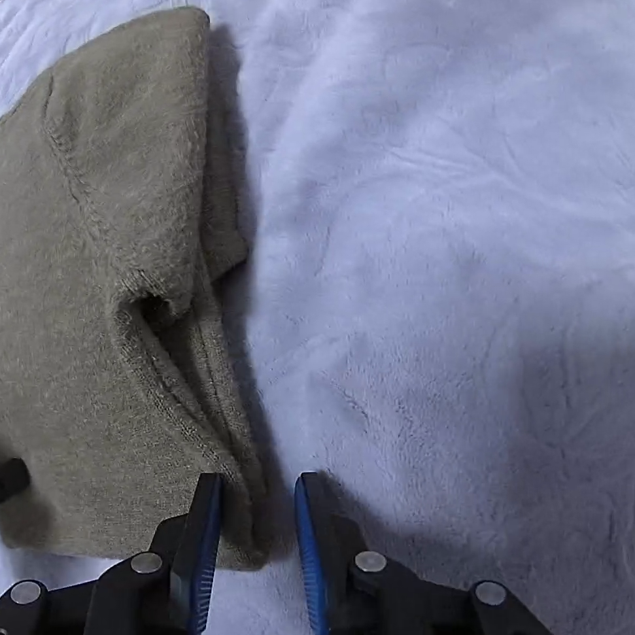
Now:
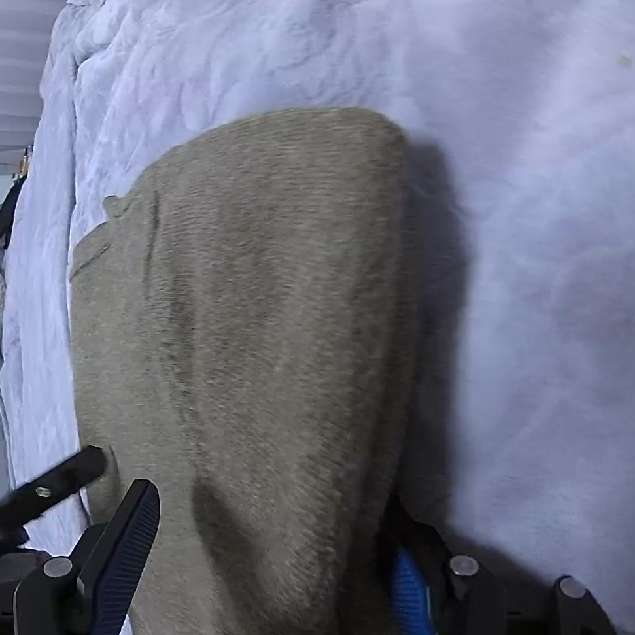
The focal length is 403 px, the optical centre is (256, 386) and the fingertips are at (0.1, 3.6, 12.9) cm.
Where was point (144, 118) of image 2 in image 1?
[32, 65]
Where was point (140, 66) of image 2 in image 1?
[35, 32]
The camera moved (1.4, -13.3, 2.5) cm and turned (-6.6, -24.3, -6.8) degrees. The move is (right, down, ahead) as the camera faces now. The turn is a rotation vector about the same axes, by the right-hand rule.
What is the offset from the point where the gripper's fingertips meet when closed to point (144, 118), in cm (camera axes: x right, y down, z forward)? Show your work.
In image 1: (32, 65)
Lens distortion: too large to triangulate
Depth ≈ 19.7 cm
Right of the camera ≈ -6.8 cm
Down from the camera ≈ -16.2 cm
Offset = (right, down, depth) − fingertips = (-6.8, -16.2, 19.7) − (0.1, 3.6, 12.9) = (-6.9, -19.8, 6.8) cm
Between the fingers? no
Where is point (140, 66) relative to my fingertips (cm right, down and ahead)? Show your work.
In image 1: (35, 32)
Lens distortion: too large to triangulate
Depth ≈ 19.4 cm
Right of the camera ≈ -7.7 cm
Down from the camera ≈ -21.1 cm
Offset = (right, down, depth) − fingertips = (-7.7, -21.1, 19.4) − (0.1, 3.6, 12.9) = (-7.8, -24.7, 6.5) cm
Between the fingers? no
